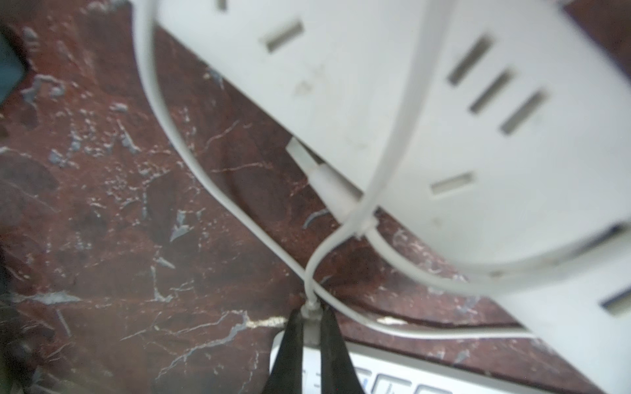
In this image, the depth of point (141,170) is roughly 9 cm.
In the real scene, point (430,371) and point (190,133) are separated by 13 cm, point to point.
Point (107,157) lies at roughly 9 cm from the camera.
